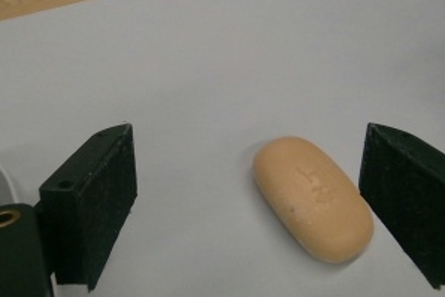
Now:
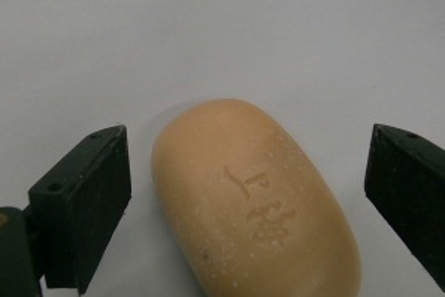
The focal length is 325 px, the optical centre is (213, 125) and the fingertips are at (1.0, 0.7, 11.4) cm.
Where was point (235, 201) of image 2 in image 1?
[304, 183]
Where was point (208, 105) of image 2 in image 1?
[281, 138]
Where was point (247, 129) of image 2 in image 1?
[305, 149]
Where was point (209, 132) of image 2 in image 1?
[285, 151]
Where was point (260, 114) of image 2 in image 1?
[310, 143]
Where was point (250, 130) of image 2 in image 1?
[307, 150]
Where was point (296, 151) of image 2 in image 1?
[331, 161]
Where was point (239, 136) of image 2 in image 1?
[301, 153]
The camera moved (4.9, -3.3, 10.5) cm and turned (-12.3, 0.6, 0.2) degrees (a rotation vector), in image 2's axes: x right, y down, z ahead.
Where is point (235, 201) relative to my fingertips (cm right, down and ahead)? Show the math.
In image 1: (304, 183)
Lens distortion: small
Corrected for the turn = (304, 183) rotated by (12.3, -0.6, -0.2) degrees = (299, 112)
Disparity in y = 112 - 201 = -89 px
Pixels from centre = 112 - 125 = -13 px
Depth = (focal length × move down - pixels from centre × move ahead) / disparity = (325 × (-3.3) - (-13) × 10.5) / (-89) = (-1072.5 - (-136.5)) / (-89) = -936 / (-89) = 10.5 cm
Right of the camera = (x - centre x) × depth / focal length = (235 - 213) × 10.5 / 325 = 0.7 cm
Down from the camera = (y - centre y) × depth / focal length = (201 - 125) × 10.5 / 325 = 2.5 cm
Offset = (right, down, depth) - fingertips = (0.7, 2.5, 10.5) - (1.0, 0.7, 11.4) = (-0.3, 1.8, -0.9) cm
Between the fingers? maybe
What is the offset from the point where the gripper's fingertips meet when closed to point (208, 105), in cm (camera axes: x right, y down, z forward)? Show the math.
In image 1: (281, 138)
Lens distortion: small
Corrected for the turn = (281, 138) rotated by (12.3, -0.6, -0.2) degrees = (278, 67)
Disparity in x = 278 - 208 = 70 px
Pixels from centre = 278 - 213 = 65 px
Depth = (focal length × move right - pixels from centre × move ahead) / disparity = (325 × 4.9 - 65 × 10.5) / 70 = (1592.5 - 682.5) / 70 = 910 / 70 = 13.0 cm
Right of the camera = (x - centre x) × depth / focal length = (208 - 213) × 13.0 / 325 = -0.2 cm
Down from the camera = (y - centre y) × depth / focal length = (105 - 125) × 13.0 / 325 = -0.8 cm
Offset = (right, down, depth) - fingertips = (-0.2, -0.8, 13.0) - (1.0, 0.7, 11.4) = (-1.2, -1.5, 1.6) cm
Between the fingers? no
